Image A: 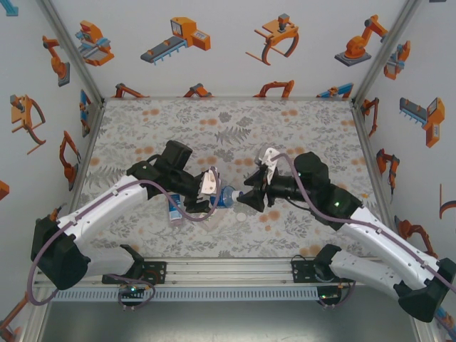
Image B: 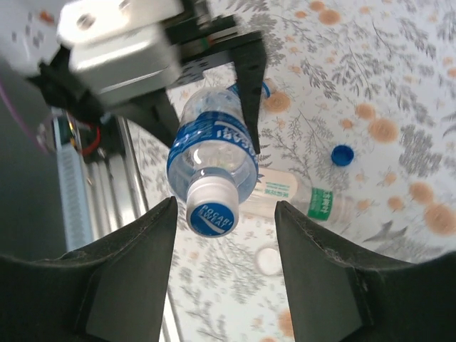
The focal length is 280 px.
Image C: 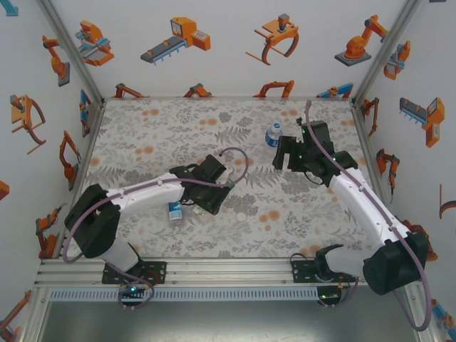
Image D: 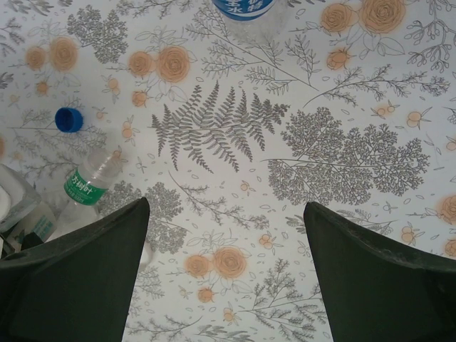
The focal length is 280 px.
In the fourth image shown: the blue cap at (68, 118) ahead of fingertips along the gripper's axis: 19.3 centimeters.
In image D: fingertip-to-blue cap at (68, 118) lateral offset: Left 20.2 centimeters.
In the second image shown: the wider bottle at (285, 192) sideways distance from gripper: Right 7.1 centimeters.
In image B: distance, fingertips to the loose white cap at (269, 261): 25.5 centimeters.
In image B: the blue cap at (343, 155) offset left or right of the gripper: Right 17.0 centimeters.
